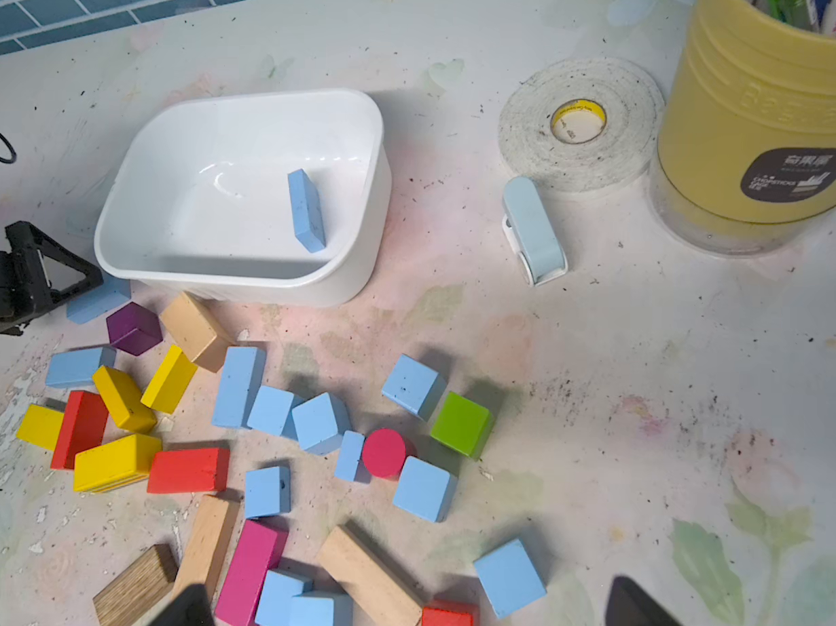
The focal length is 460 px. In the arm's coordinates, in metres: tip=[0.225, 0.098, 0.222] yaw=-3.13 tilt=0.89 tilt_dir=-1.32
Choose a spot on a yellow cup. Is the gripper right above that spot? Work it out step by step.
Yellow cup: pixel (792, 109)
Where the gripper would land: (492, 563)
Error right in the image ≈ 0.152 m
Error up in the image ≈ 0.174 m
Image right, in the arm's axes = (cos(yaw), sin(yaw)) = (cos(-3.13), sin(-3.13)) = (-1.000, -0.012)
Image up, in the arm's axes = (-sin(yaw), cos(yaw)) = (0.012, -1.000)
Move = error right × image right + error up × image up = 0.152 × (-1.000, -0.012) + 0.174 × (0.012, -1.000) = (-0.150, -0.176) m
Goal = tip + move = (0.225, 0.098) + (-0.150, -0.176) = (0.075, -0.078) m
Distance to move = √((-0.150)² + (-0.176)²) = 0.231 m
Lined up (within 0.02 m)? 0.231 ≥ 0.02, so no
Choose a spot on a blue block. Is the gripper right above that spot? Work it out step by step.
Blue block: pixel (506, 572)
Where the gripper would land: (492, 563)
Error right in the image ≈ 0.007 m
Error up in the image ≈ -0.004 m
Image right, in the arm's axes = (cos(yaw), sin(yaw)) = (cos(-3.13), sin(-3.13)) = (-1.000, -0.012)
Image up, in the arm's axes = (-sin(yaw), cos(yaw)) = (0.012, -1.000)
Move = error right × image right + error up × image up = 0.007 × (-1.000, -0.012) + (-0.004) × (0.012, -1.000) = (-0.007, 0.004) m
Goal = tip + move = (0.225, 0.098) + (-0.007, 0.004) = (0.218, 0.102) m
Distance to move = √((-0.007)² + 0.004²) = 0.008 m
Lined up (within 0.02 m)? 0.008 < 0.02, so yes
